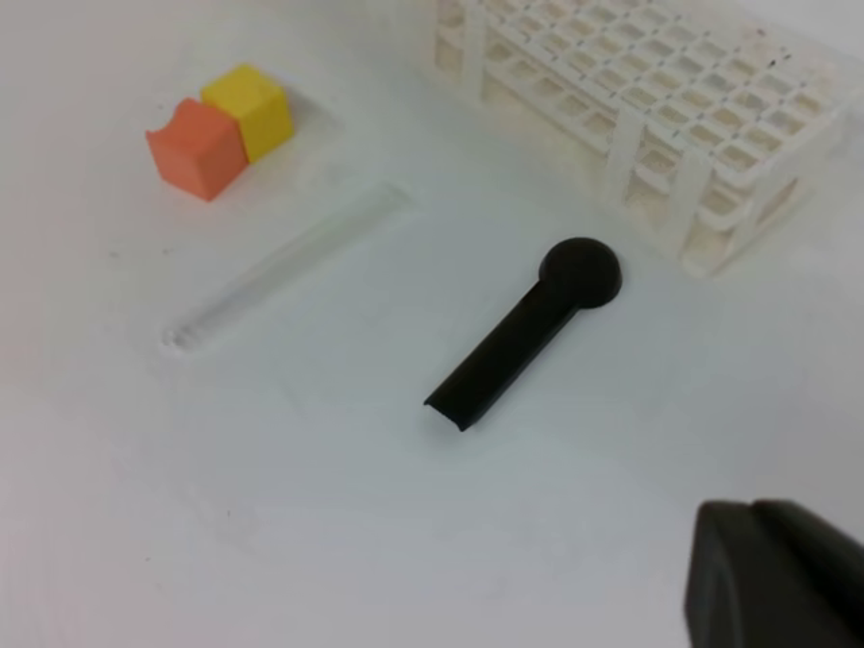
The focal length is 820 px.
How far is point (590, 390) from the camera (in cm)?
39.5
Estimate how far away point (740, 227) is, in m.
0.409
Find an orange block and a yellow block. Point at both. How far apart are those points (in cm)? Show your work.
Orange block: pixel (199, 154), depth ≈ 43.4 cm
Yellow block: pixel (245, 93), depth ≈ 46.1 cm
Gap in the image plane ≈ 4.4 cm
Depth gap = 46.1 − 43.4 = 2.7 cm
Distance = √(gap in the image plane² + depth gap²) = √(4.4² + 2.7²) = 5.2 cm
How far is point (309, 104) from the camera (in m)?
0.504
